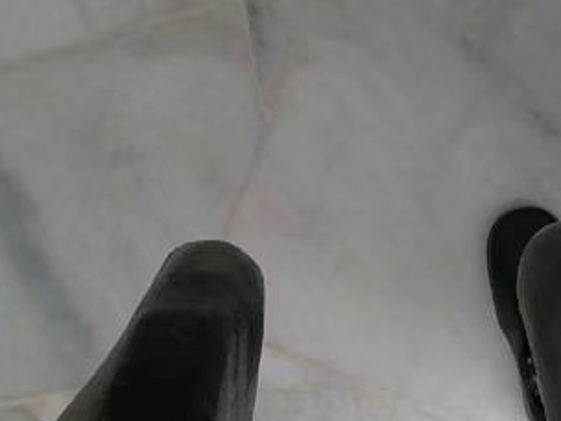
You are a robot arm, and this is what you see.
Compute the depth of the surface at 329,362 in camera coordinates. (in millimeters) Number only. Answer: 649
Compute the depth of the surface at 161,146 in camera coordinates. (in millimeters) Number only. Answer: 677
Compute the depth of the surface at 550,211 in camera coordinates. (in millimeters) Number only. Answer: 596
